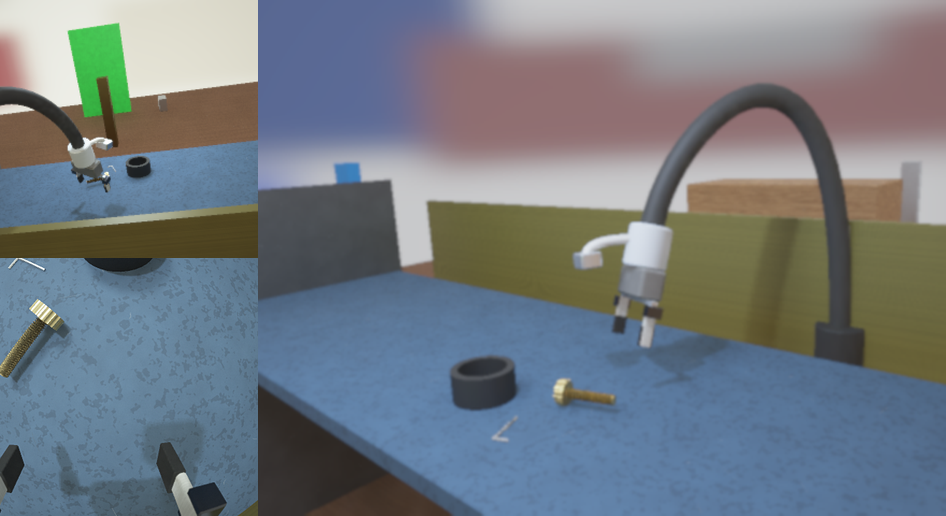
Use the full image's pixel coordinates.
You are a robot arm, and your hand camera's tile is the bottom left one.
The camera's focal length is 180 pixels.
Looking through the camera, the point at 132,445 is about 18.7 centimeters away.
In camera coordinates, the hex key located at 27,261 has a depth of 16.8 centimeters.
Comparing the bolt located at 30,336 with the point at 92,331, the nearer to the camera is the bolt located at 30,336.
The distance from the camera to the point at 47,358 comes out to 17.8 centimeters.
